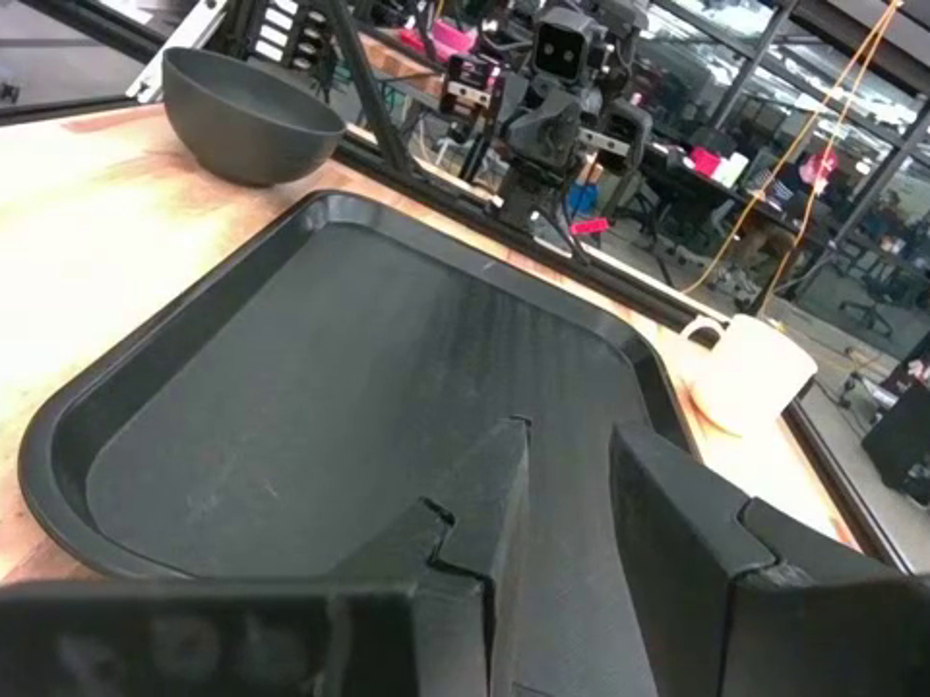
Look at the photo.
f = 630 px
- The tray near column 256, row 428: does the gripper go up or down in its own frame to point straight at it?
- Down
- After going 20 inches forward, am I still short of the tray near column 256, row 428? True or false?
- False
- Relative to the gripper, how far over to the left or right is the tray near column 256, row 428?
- Left by 141 millimetres
